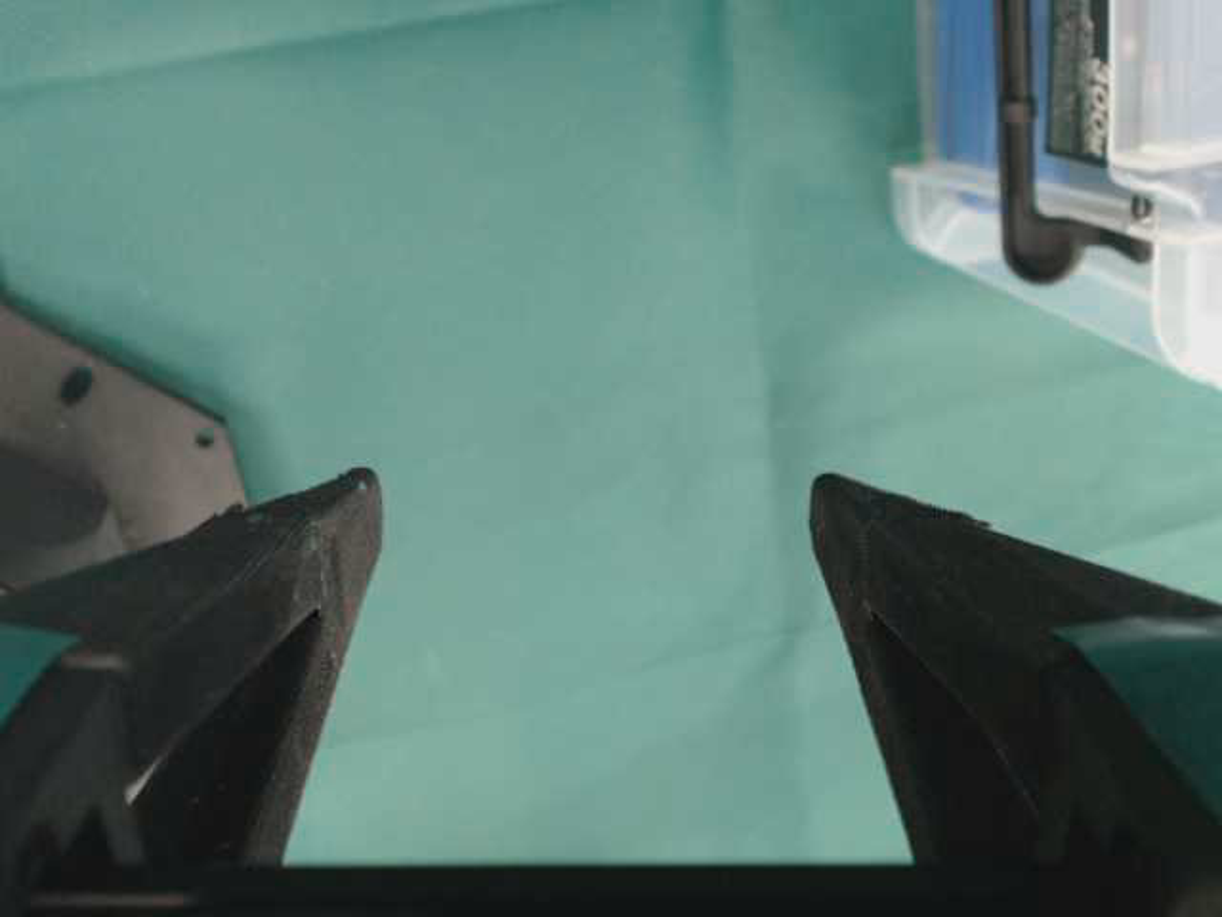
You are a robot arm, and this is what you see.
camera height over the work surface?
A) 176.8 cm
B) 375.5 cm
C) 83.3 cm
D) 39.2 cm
D)

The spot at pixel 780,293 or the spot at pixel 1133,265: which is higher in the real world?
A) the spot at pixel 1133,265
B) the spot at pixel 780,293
A)

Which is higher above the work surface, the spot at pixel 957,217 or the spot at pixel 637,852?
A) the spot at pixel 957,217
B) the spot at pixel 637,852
A)

